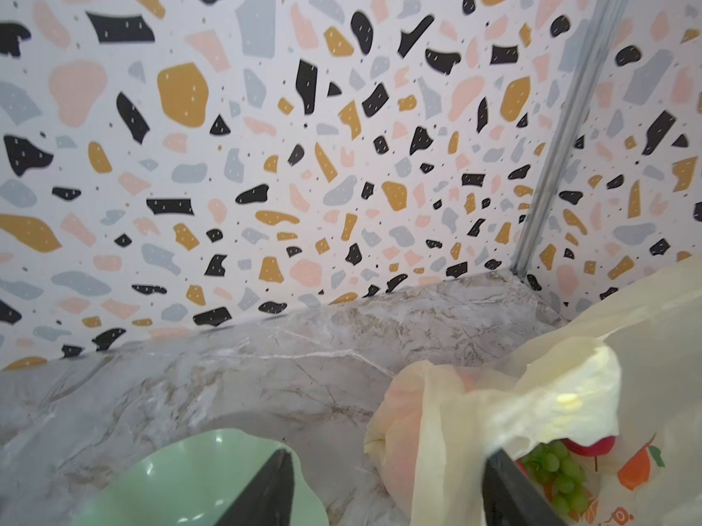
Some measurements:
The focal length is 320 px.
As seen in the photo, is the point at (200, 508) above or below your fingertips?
below

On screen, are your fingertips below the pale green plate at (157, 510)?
no

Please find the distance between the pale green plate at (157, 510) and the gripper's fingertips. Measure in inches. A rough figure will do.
14

